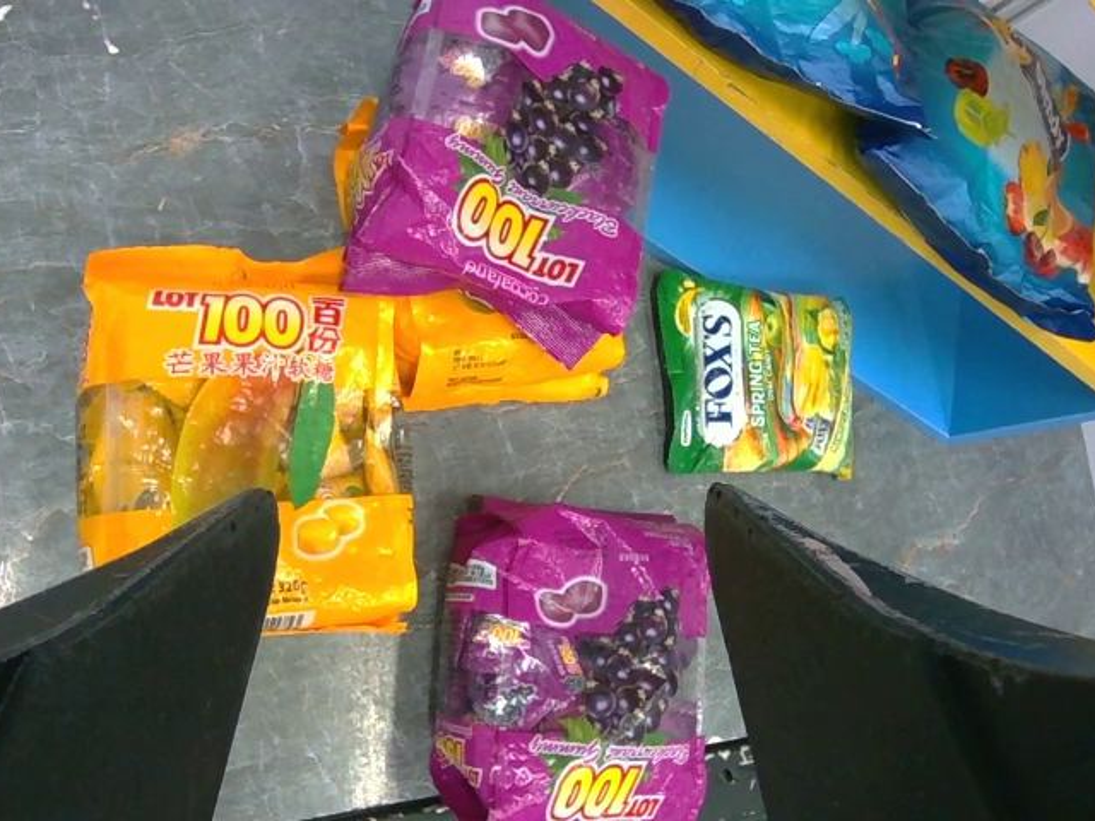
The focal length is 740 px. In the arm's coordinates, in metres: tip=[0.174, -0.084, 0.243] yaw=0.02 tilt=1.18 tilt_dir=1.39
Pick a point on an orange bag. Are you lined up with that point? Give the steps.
Orange bag: pixel (236, 392)
Going straight down, the gripper lands at: (302, 554)
Offset right in the image: about -0.031 m
Offset up in the image: about 0.063 m
Image right, in the arm's axes = (cos(yaw), sin(yaw)) = (cos(0.02), sin(0.02)) = (1.000, 0.020)
Image up, in the arm's axes = (-sin(yaw), cos(yaw)) = (-0.020, 1.000)
Move = offset right * image right + offset up * image up = -0.031 * (1.000, 0.020) + 0.063 * (-0.020, 1.000) = (-0.032, 0.062) m
Target = tip + move = (0.174, -0.084) + (-0.032, 0.062) = (0.142, -0.022) m
Length of the move = sqrt((-0.032)^2 + 0.062^2) = 0.070 m
Lined up (within 0.02 m)? 0.070 >= 0.02, so no
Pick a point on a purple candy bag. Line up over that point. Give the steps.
Purple candy bag: pixel (568, 717)
Going straight down, the gripper lands at: (302, 554)
Offset right in the image: about 0.126 m
Offset up in the image: about -0.071 m
Image right, in the arm's axes = (cos(yaw), sin(yaw)) = (cos(0.02), sin(0.02)) = (1.000, 0.020)
Image up, in the arm's axes = (-sin(yaw), cos(yaw)) = (-0.020, 1.000)
Move = offset right * image right + offset up * image up = 0.126 * (1.000, 0.020) + (-0.071) * (-0.020, 1.000) = (0.127, -0.068) m
Target = tip + move = (0.174, -0.084) + (0.127, -0.068) = (0.301, -0.152) m
Length of the move = sqrt(0.127^2 + (-0.068)^2) = 0.144 m
Lined up already (within 0.02 m)? 0.144 >= 0.02, so no
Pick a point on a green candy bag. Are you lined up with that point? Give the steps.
Green candy bag: pixel (755, 342)
Going straight down, the gripper lands at: (302, 554)
Offset right in the image: about 0.302 m
Offset up in the image: about 0.149 m
Image right, in the arm's axes = (cos(yaw), sin(yaw)) = (cos(0.02), sin(0.02)) = (1.000, 0.020)
Image up, in the arm's axes = (-sin(yaw), cos(yaw)) = (-0.020, 1.000)
Move = offset right * image right + offset up * image up = 0.302 * (1.000, 0.020) + 0.149 * (-0.020, 1.000) = (0.299, 0.155) m
Target = tip + move = (0.174, -0.084) + (0.299, 0.155) = (0.473, 0.071) m
Length of the move = sqrt(0.299^2 + 0.155^2) = 0.337 m
Lined up (within 0.02 m)? 0.337 >= 0.02, so no
